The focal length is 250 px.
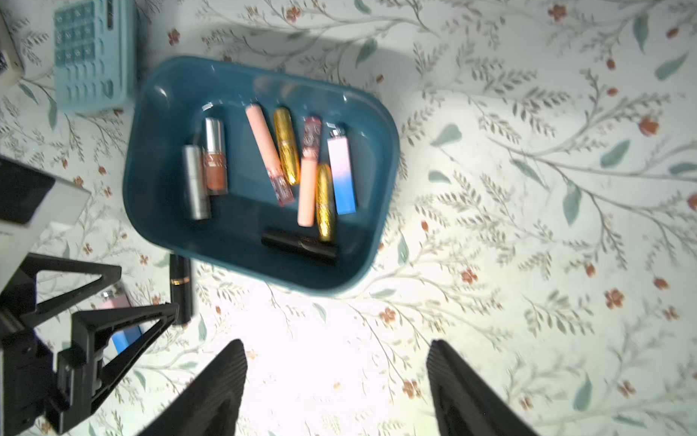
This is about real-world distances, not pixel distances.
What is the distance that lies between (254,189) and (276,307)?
0.415 ft

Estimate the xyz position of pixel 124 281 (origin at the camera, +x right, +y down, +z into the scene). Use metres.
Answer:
(-0.280, 0.074, 0.310)

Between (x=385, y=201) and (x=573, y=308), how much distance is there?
21.4cm

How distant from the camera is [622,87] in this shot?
0.780 feet

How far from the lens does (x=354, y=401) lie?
283 millimetres

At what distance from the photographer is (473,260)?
26.1 centimetres

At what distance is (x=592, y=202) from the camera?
0.806ft

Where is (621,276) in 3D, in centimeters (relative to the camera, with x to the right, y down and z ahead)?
(25.4, 5.0, 24.6)

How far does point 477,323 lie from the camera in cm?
26.4

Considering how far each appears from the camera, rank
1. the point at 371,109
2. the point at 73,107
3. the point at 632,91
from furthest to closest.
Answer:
the point at 73,107 → the point at 632,91 → the point at 371,109

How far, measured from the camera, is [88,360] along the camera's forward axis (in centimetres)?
15.4

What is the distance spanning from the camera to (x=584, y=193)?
0.807ft

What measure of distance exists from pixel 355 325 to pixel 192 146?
25.1 centimetres

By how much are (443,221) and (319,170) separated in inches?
5.34

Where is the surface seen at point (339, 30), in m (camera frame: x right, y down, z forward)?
(-0.010, -0.186, 0.265)

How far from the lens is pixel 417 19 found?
0.26 metres

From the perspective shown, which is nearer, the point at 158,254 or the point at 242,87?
the point at 242,87

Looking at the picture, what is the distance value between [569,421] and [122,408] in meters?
0.51

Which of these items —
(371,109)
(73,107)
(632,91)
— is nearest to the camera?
(371,109)

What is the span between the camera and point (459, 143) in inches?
10.12

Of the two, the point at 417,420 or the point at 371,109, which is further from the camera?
the point at 417,420

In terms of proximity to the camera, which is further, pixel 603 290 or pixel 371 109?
pixel 603 290

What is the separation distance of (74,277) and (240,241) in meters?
0.24
